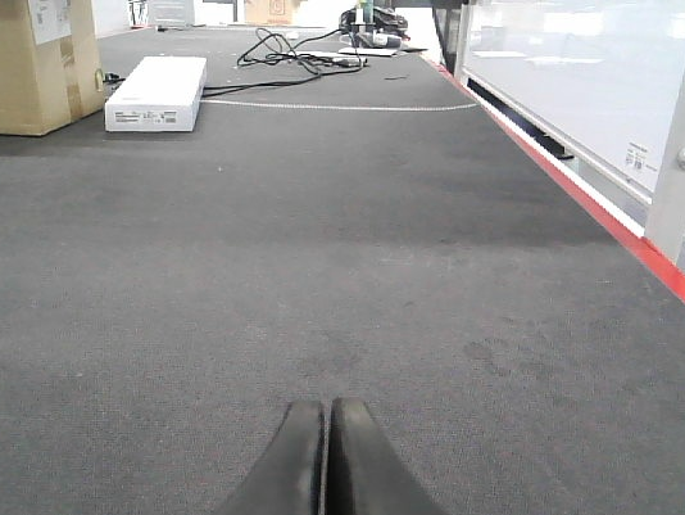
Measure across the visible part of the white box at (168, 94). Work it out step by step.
Physical span ≈ 14.5 cm
Endpoints: (113, 94), (200, 94)
Span in pixels = 200 - 113 = 87 px
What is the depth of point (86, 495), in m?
0.33
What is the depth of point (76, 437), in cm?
36.5
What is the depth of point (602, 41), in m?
0.84
